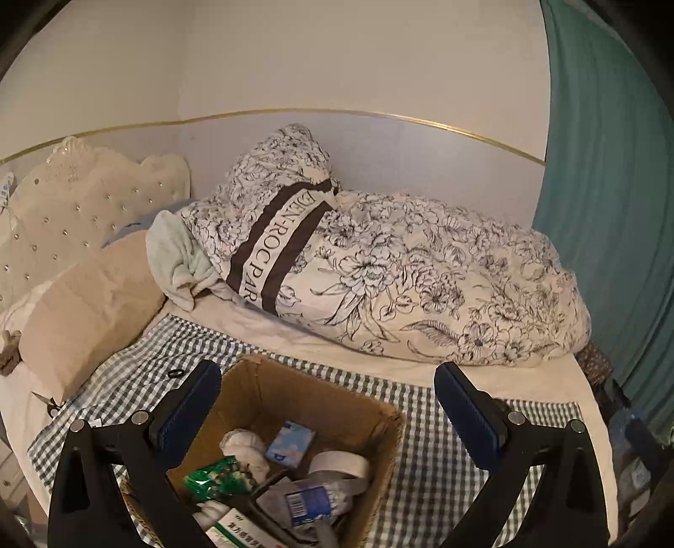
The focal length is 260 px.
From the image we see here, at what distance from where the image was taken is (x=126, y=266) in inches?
21.69

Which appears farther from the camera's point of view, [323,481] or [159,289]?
[159,289]

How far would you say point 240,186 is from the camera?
734mm

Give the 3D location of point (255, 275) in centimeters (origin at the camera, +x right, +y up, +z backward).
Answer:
(-14.9, 2.8, -53.3)

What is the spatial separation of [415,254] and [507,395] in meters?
0.398

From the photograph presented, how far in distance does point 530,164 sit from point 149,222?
1.814 meters

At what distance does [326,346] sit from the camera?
1.895 ft

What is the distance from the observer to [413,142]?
0.978m

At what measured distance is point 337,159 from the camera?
112.3cm

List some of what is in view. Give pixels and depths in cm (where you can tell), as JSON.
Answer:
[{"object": "cream tufted headboard", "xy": [84, 202]}, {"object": "rumpled floral duvet", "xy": [421, 274], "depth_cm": 54.3}, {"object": "light blue tissue packet", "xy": [291, 439], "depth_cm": 34.7}, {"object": "open brown cardboard box", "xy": [269, 387], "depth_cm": 36.0}, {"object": "teal curtain", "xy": [610, 210]}, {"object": "crinkled green wrapper", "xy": [217, 479], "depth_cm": 25.9}]

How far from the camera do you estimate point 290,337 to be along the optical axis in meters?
0.598

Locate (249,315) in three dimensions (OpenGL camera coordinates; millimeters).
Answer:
(-202, -69, -653)

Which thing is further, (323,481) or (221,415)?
(221,415)

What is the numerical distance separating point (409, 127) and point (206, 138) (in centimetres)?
115.2

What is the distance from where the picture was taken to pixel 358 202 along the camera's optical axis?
2.635 ft

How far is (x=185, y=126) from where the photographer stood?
4.108ft

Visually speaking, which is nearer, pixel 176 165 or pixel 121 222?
pixel 121 222

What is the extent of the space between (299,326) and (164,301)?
0.401 m
